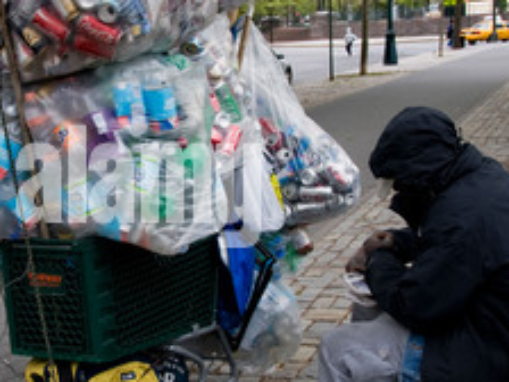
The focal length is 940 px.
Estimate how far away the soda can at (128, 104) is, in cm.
338.9
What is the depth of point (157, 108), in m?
3.41
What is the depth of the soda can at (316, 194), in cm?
425.4
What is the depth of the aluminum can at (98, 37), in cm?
325.4
